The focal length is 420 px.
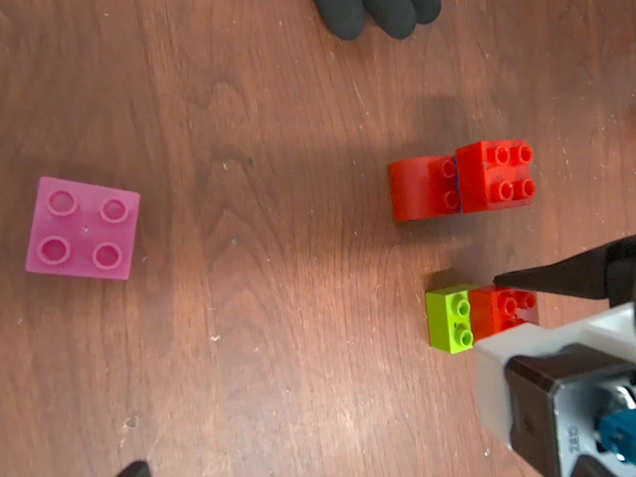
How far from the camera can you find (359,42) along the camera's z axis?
0.232m

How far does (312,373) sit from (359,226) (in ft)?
0.251

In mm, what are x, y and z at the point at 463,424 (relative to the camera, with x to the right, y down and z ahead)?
(93, 110, 260)

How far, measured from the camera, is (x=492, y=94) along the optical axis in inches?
10.76

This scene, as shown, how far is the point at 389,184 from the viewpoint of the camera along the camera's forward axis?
0.239 metres

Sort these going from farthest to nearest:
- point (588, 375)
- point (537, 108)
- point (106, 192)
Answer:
point (537, 108), point (106, 192), point (588, 375)

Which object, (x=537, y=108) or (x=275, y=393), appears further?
(x=537, y=108)

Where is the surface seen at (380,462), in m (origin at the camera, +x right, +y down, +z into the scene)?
(0.036, 0.117, 0.237)

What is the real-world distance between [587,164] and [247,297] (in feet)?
0.926

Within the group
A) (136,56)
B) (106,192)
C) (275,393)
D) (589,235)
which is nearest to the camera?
(106,192)

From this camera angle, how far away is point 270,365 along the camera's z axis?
0.695 ft

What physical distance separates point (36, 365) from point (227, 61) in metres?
0.142

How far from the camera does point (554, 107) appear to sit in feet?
0.978

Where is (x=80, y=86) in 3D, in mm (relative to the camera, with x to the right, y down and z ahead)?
(-94, -57, 181)

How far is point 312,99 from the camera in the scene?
221mm

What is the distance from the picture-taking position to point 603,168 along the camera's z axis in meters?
0.322

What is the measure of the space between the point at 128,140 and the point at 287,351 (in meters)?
0.115

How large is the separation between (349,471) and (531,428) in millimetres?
128

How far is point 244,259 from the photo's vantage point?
8.15 inches

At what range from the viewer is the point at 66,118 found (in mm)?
179

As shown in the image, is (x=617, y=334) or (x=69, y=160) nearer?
(x=617, y=334)

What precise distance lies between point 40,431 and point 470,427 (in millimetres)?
225

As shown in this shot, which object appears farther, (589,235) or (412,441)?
(589,235)
